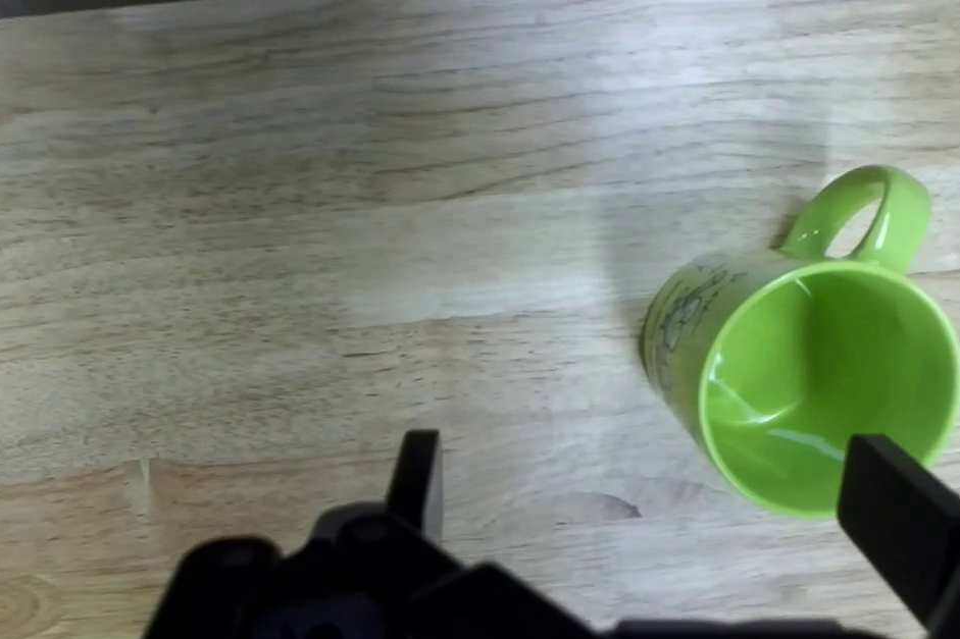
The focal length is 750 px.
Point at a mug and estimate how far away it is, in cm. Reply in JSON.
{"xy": [818, 378], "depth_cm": 32.2}
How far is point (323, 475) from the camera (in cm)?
34.5
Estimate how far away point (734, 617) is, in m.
0.362
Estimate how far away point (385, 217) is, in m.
0.319
